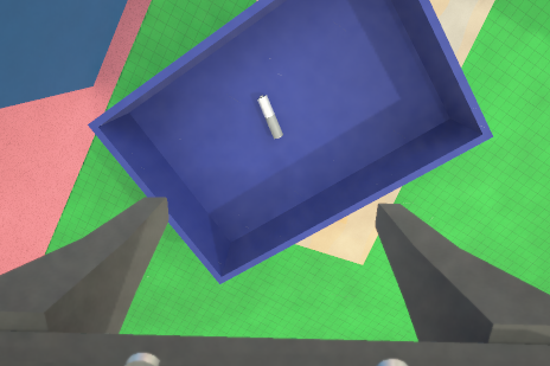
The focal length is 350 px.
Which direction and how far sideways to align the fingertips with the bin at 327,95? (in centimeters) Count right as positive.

5.2

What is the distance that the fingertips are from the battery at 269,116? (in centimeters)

24.8

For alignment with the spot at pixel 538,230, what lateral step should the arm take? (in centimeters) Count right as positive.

29.7

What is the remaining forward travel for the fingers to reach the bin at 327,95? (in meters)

0.256

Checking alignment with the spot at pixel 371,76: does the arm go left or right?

right

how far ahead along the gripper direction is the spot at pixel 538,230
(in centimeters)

25.0

